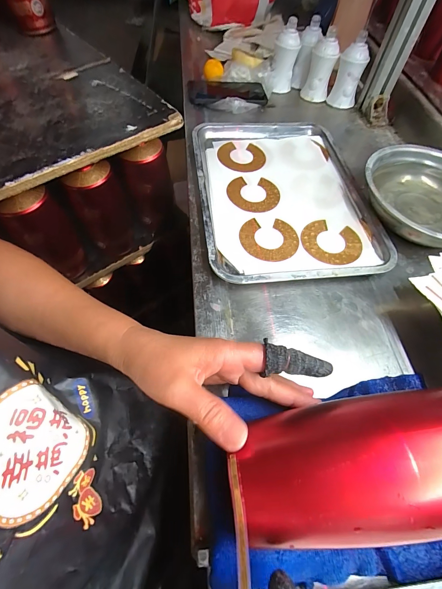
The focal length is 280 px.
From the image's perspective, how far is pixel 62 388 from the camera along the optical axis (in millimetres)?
247

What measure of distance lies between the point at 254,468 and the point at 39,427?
0.492 ft

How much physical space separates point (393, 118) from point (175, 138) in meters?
0.884

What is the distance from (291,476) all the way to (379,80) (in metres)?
0.720

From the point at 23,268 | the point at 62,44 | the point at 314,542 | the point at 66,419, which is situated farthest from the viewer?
the point at 62,44

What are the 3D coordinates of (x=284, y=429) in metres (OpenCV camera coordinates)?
(0.045, 0.095, 0.203)

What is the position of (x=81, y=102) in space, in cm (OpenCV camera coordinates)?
(-21.7, -29.8, 43.2)

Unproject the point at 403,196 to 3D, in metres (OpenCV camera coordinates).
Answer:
(0.293, -0.158, 0.454)

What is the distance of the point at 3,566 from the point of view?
163mm

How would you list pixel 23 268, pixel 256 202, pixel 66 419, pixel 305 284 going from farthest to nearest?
pixel 256 202
pixel 305 284
pixel 23 268
pixel 66 419

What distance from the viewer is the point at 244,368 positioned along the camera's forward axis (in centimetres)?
22.0

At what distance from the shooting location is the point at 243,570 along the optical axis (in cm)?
15.8

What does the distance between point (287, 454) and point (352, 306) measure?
23.0cm

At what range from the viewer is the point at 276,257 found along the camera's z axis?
15.30 inches

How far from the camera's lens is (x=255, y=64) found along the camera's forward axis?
24.83 inches

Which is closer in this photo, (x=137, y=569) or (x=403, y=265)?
(x=137, y=569)

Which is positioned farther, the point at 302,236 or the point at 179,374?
the point at 302,236

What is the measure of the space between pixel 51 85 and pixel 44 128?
5.22 inches

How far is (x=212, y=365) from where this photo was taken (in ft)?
0.699

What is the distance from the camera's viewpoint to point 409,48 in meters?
0.516

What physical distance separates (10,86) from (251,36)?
0.594 m

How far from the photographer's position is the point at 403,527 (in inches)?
6.76

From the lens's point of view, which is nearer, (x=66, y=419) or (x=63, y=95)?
(x=66, y=419)
